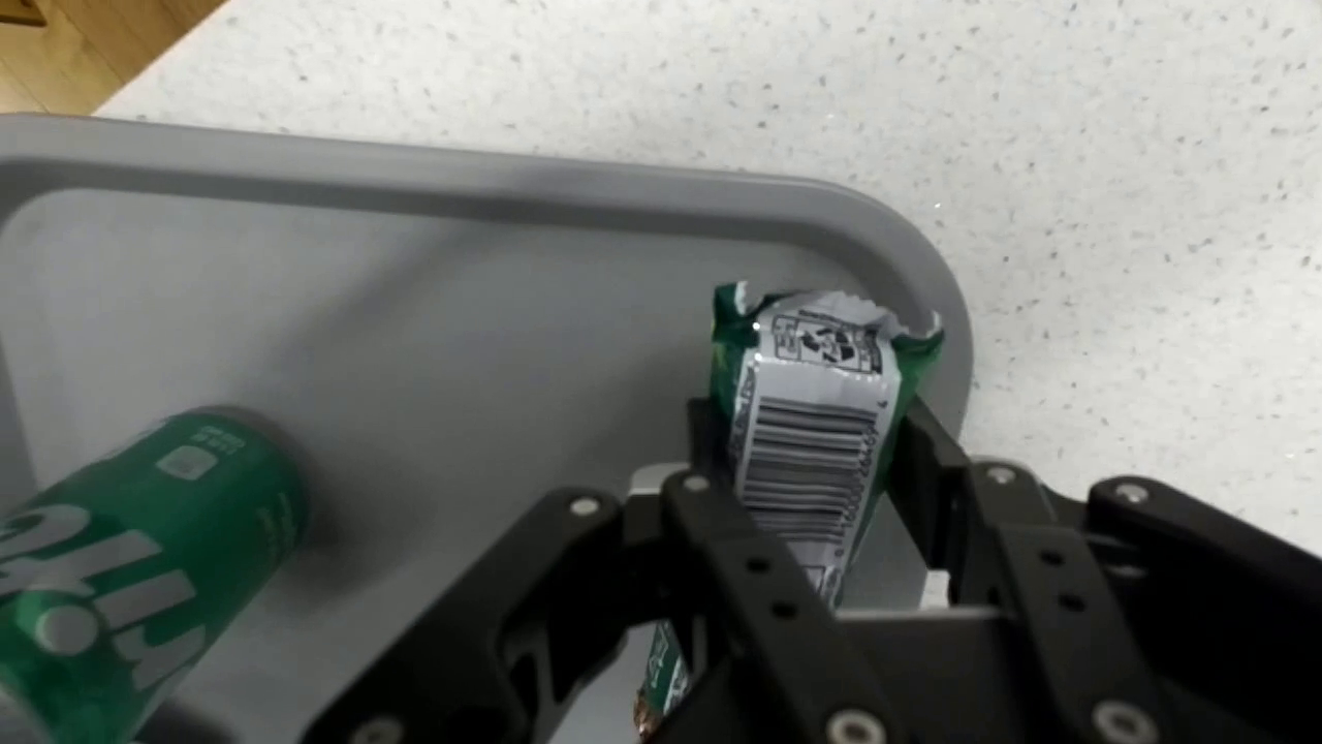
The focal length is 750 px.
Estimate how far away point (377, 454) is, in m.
0.24
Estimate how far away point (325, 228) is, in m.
0.21
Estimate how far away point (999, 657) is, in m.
0.09
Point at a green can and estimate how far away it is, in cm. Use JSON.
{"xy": [156, 569], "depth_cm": 17.5}
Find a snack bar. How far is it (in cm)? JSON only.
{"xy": [815, 445], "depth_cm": 15.1}
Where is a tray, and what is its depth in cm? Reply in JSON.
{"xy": [465, 301], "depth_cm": 22.1}
